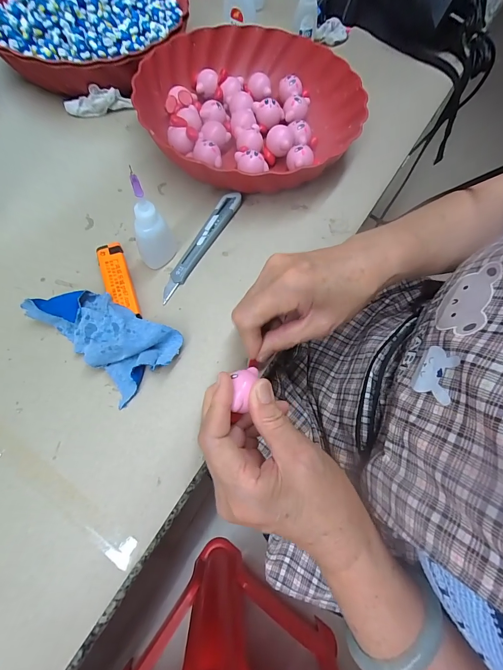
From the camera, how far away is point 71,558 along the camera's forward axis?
201 mm

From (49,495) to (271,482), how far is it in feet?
0.528

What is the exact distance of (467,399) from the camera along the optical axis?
164 mm

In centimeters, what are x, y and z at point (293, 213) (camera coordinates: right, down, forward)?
(4.5, -13.1, 32.5)

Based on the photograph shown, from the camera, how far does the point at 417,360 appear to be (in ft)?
0.705

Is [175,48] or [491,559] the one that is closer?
[491,559]

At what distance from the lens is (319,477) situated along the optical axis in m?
0.179

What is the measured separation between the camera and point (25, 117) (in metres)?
0.349

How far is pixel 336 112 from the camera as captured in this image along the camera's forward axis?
0.369m

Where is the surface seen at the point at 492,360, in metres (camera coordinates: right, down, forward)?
(0.127, 0.014, 0.160)

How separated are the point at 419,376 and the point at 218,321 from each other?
6.43 inches

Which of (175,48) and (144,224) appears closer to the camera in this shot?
(144,224)

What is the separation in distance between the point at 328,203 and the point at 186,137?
0.168 m

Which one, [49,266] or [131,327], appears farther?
[49,266]

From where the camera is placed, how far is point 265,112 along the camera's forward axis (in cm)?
34.9

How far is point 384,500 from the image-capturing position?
0.638 feet

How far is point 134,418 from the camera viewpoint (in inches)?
9.34

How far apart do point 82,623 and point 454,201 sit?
16.79 inches

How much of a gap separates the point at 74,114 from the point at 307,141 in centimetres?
28.0

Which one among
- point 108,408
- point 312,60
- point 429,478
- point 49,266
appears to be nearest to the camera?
point 429,478

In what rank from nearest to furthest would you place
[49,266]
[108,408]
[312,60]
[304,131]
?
[108,408] → [49,266] → [304,131] → [312,60]

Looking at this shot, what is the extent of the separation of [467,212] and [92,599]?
0.409 m

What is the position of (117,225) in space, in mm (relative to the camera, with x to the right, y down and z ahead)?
(-135, -111, 307)
